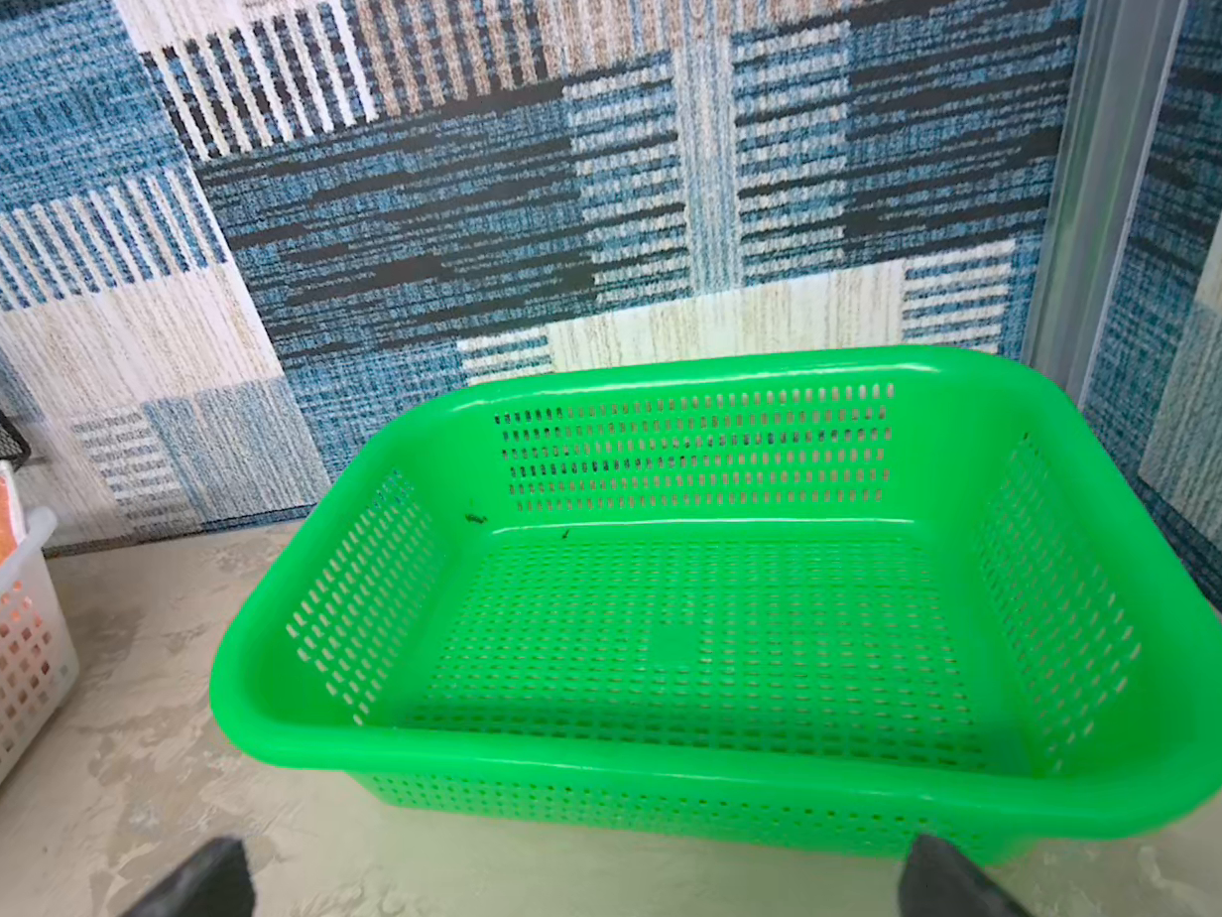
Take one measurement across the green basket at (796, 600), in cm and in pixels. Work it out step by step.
True span ≈ 37.2 cm
Edges: (277, 561), (1217, 620)
Span in the image = √((1217 − 277)² + (620 − 561)²) = 942 px
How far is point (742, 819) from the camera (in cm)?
25.2
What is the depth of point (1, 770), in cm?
38.4
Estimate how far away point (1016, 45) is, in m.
0.389
